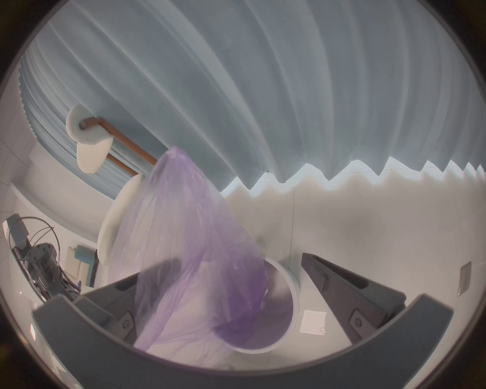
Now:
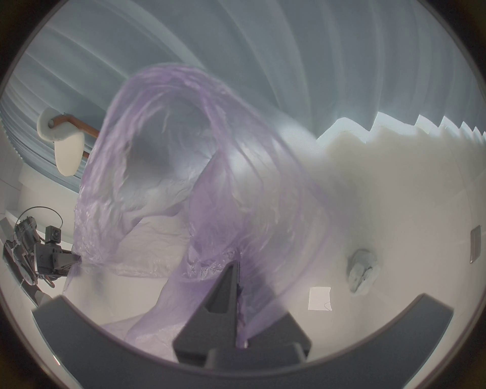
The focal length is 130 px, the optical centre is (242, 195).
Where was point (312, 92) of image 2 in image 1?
[336, 142]
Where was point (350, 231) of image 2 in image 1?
[350, 264]
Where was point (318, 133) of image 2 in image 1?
[333, 174]
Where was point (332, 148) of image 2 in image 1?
[343, 187]
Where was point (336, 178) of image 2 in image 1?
[344, 216]
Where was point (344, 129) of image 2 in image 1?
[356, 170]
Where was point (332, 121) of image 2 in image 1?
[347, 163]
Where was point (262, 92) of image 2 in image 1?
[290, 132]
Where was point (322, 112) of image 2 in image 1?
[340, 157]
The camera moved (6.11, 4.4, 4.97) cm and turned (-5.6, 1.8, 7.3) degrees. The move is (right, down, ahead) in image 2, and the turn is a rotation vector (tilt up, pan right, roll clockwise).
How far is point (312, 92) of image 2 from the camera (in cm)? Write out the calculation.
In image 1: (336, 142)
Lens distortion: too large to triangulate
Depth by eye ≈ 25.2 cm
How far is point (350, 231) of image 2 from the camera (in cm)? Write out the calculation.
In image 1: (350, 264)
Lens distortion: too large to triangulate
Depth by eye ≈ 29.0 cm
